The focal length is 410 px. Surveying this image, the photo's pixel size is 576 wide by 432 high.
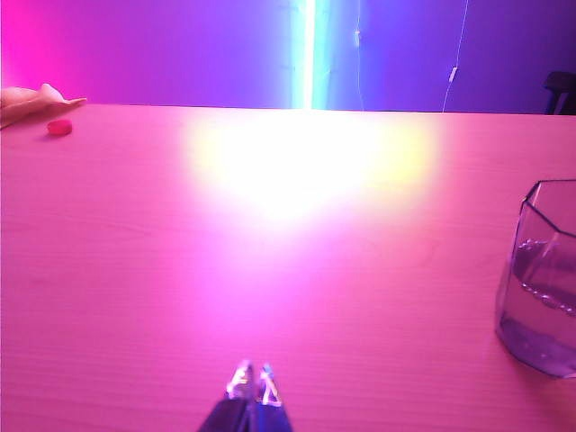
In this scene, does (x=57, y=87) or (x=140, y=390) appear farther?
(x=57, y=87)

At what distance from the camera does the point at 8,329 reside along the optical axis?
0.283 m

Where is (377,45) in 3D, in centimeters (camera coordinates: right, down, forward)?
(33.9, -71.2, 170.0)

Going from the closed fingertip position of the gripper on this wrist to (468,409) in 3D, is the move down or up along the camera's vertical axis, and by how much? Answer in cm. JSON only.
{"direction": "down", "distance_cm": 7.2}

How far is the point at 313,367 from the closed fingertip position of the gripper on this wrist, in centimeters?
17.5

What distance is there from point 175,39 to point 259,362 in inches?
67.65

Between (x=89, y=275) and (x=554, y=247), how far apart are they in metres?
0.325

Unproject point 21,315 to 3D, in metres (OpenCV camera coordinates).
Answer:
(-0.198, 0.071, 0.295)

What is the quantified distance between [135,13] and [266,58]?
1.788 feet

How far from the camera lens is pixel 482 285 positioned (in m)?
0.324

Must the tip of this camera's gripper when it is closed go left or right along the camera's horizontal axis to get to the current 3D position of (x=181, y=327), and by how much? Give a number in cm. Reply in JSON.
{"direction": "left", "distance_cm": 7.1}

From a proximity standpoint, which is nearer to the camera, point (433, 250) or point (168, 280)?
point (168, 280)

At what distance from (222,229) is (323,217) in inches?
3.93

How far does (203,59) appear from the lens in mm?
1735

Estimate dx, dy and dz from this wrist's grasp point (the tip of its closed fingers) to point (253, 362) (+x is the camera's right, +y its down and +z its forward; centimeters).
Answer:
(-1.8, 5.5, 16.7)

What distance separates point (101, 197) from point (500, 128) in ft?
1.857

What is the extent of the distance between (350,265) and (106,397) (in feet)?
0.654

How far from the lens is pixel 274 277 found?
0.331 metres

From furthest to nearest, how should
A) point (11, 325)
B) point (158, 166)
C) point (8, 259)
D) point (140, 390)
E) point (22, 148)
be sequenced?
1. point (22, 148)
2. point (158, 166)
3. point (8, 259)
4. point (11, 325)
5. point (140, 390)

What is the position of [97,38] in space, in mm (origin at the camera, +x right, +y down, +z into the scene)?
(-814, -736, 1689)

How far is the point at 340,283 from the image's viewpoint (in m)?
0.326

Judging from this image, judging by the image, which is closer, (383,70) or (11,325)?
(11,325)

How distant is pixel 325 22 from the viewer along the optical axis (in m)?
1.665

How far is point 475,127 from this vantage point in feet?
2.068

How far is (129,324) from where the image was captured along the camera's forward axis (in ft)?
0.947

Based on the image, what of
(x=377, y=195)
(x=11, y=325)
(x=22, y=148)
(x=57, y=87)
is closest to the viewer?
(x=11, y=325)

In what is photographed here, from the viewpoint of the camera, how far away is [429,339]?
27.8cm
